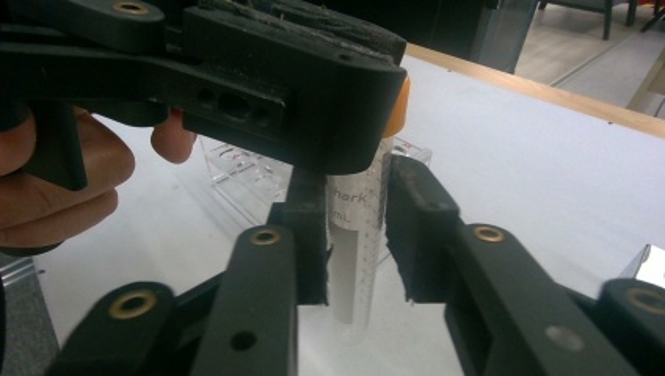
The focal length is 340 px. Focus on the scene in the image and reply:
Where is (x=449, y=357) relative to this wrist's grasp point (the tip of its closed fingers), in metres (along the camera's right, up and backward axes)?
(0.054, -0.085, -0.070)

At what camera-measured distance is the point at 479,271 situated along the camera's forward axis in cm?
6.1

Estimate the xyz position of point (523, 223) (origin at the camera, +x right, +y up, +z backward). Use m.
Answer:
(0.144, -0.027, -0.257)

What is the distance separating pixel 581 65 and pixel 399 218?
2.954 m

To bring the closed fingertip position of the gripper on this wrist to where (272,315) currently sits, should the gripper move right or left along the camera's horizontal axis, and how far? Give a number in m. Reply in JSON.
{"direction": "left", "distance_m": 0.018}

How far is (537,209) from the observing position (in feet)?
0.881

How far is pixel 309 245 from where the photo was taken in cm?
7.3

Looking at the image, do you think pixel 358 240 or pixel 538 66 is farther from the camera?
pixel 538 66

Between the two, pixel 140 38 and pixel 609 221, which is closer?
pixel 140 38

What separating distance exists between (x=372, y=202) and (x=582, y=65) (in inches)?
116.61

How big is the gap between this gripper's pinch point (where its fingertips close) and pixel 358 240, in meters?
0.020

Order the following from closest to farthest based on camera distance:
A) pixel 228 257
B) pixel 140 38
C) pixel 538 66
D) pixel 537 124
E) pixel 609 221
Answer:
pixel 140 38 < pixel 228 257 < pixel 609 221 < pixel 537 124 < pixel 538 66

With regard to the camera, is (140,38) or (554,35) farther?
(554,35)

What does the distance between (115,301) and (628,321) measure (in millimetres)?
82

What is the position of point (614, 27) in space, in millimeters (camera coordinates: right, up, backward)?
(2491, 1423, -2998)

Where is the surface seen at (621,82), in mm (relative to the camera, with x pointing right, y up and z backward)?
(1810, 662, -2116)

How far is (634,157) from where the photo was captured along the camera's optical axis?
320 mm

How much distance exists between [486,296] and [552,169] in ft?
1.005

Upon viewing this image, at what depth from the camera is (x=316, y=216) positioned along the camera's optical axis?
0.071 meters

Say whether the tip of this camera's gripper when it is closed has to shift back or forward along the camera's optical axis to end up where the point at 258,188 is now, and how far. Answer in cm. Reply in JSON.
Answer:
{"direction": "forward", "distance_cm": 15.2}

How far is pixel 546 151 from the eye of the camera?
329 millimetres

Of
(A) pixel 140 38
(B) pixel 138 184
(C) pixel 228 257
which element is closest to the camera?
(A) pixel 140 38

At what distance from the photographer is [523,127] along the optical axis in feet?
1.183

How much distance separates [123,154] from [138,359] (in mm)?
107

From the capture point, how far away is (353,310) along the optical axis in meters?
0.114

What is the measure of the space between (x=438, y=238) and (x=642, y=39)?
12.571ft

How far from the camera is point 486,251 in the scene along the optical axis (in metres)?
0.065
